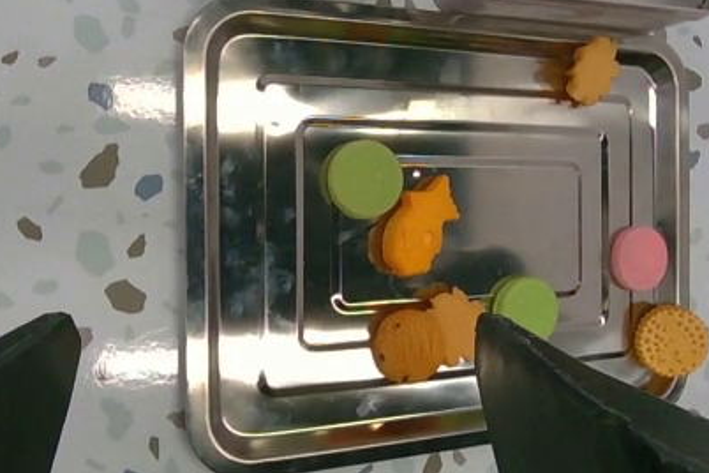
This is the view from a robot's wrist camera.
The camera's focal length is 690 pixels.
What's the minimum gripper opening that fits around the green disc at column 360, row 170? About 45 mm
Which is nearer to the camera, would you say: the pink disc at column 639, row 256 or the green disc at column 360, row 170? The green disc
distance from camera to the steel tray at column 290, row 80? About 380 mm
